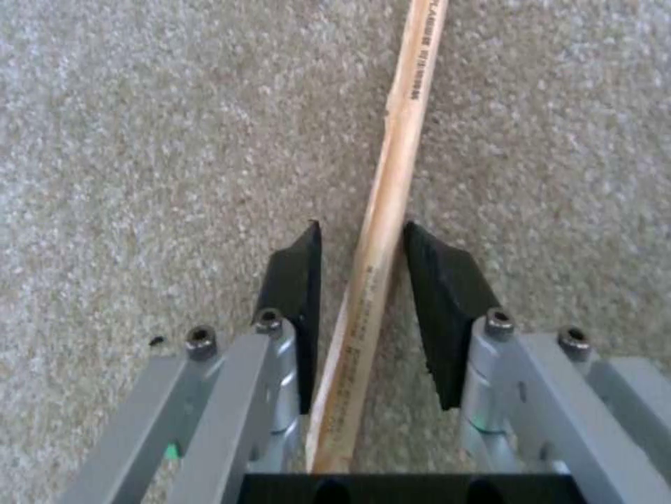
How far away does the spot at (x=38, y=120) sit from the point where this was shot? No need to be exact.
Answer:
~17 cm
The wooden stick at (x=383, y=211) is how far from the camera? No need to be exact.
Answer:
~11 cm
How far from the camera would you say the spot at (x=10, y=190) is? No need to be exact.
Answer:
~17 cm
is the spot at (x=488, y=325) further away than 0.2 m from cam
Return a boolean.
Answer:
False
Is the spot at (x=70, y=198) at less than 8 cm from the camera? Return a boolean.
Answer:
False
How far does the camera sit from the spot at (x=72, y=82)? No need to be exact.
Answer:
~17 cm
